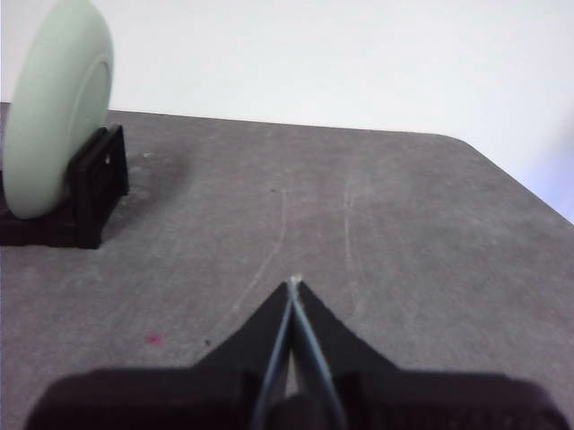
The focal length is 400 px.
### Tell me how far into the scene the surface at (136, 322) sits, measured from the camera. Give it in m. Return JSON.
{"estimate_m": 0.295}

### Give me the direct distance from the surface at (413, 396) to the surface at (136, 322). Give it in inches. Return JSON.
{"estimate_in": 11.0}

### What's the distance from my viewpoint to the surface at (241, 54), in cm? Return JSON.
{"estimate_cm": 67.5}

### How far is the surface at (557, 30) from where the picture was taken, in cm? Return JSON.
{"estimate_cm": 68.0}

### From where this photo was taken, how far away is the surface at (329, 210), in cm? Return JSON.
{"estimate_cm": 47.6}

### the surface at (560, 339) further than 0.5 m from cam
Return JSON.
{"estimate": false}

